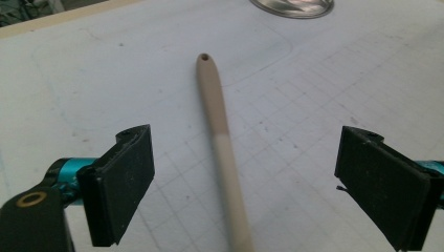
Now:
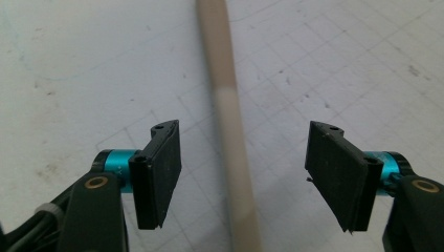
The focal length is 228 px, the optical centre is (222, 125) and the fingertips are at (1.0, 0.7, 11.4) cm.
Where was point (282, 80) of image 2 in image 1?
[262, 128]
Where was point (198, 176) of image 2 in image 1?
[203, 200]
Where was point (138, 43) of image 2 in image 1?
[153, 102]
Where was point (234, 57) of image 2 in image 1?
[226, 112]
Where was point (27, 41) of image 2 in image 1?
[67, 101]
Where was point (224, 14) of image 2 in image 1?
[217, 81]
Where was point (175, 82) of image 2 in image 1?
[182, 131]
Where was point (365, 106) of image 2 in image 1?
[323, 146]
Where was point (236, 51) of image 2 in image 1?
[227, 108]
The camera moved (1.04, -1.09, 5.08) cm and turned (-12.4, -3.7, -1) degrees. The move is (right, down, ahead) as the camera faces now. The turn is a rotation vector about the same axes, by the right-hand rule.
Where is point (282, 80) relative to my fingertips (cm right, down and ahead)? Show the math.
Same point in image 1: (262, 128)
Lens distortion: small
Corrected for the turn = (262, 128) rotated by (12.4, 3.7, 1) degrees = (279, 79)
Parallax in x = 279 − 282 = -3 px, too small to triangulate
Depth by eye ≈ 15.8 cm
Right of the camera = (x − centre x) × depth / focal length = (282 − 222) × 15.8 / 228 = 4.2 cm
Down from the camera = (y − centre y) × depth / focal length = (80 − 125) × 15.8 / 228 = -3.1 cm
From the fingertips = (right, down, depth) − fingertips = (4.2, -3.1, 15.8) − (1.0, 0.7, 11.4) = (3.2, -3.8, 4.4) cm
Between the fingers? no
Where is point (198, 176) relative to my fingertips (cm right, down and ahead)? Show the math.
Same point in image 1: (203, 200)
Lens distortion: small
Corrected for the turn = (203, 200) rotated by (12.4, 3.7, 1) degrees = (218, 148)
Parallax in y = 148 − 176 = -28 px
Pixels from centre = 148 − 125 = 23 px
Depth = (focal length × move down − pixels from centre × move ahead) / parallax = (228 × (-1.09) − 23 × 5.08) / (-28) = (-248.52 − 116.84) / (-28) = -365.36 / (-28) = 13.0 cm
Right of the camera = (x − centre x) × depth / focal length = (198 − 222) × 13.0 / 228 = -1.4 cm
Down from the camera = (y − centre y) × depth / focal length = (176 − 125) × 13.0 / 228 = 2.9 cm
From the fingertips = (right, down, depth) − fingertips = (-1.4, 2.9, 13.0) − (1.0, 0.7, 11.4) = (-2.4, 2.2, 1.6) cm
Between the fingers? no
